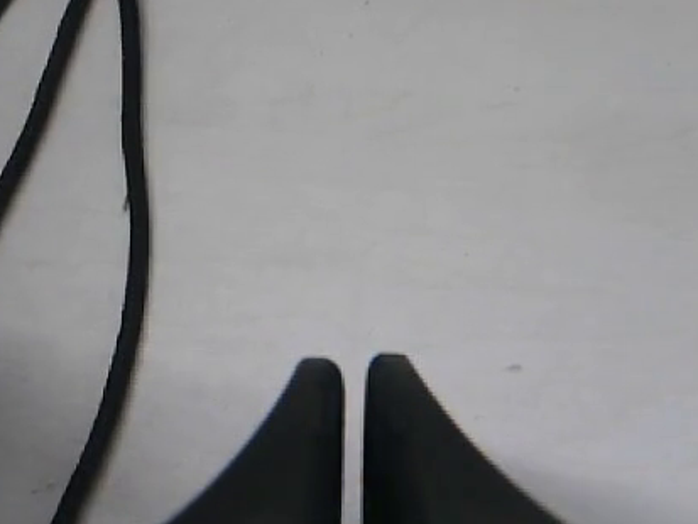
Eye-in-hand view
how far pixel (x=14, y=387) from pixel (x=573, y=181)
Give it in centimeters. My estimate is 19 cm.
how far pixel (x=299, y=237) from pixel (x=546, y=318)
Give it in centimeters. My estimate is 8 cm.
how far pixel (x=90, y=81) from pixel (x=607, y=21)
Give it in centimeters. My estimate is 18 cm.
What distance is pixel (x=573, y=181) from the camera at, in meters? Around 0.26 m.
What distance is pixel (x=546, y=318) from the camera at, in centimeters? I'd say 25 cm.
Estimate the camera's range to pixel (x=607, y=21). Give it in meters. 0.27 m.
